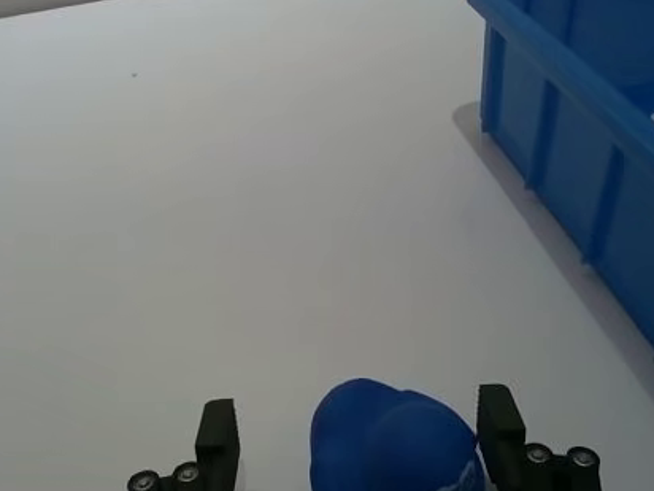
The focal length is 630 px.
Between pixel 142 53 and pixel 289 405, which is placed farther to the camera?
pixel 142 53

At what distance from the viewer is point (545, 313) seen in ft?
0.739

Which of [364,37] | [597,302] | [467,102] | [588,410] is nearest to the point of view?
[588,410]

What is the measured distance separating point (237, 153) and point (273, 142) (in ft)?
0.060

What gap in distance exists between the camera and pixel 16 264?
0.247 meters

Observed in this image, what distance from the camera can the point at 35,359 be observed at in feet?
0.710

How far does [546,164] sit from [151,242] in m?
0.161

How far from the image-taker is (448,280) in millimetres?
236

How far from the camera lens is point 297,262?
0.243 m

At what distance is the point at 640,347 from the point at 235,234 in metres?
0.154

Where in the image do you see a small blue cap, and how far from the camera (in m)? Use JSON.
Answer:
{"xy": [391, 460], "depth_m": 0.144}

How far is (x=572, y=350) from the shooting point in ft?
0.707

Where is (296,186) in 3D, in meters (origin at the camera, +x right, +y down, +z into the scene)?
(-0.013, -0.026, 0.272)

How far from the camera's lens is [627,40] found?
11.26 inches

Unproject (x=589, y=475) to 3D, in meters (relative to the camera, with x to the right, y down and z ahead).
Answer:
(0.062, 0.055, 0.151)

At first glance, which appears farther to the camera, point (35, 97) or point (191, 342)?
point (35, 97)

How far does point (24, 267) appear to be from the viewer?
0.246 meters

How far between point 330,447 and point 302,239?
0.105 meters
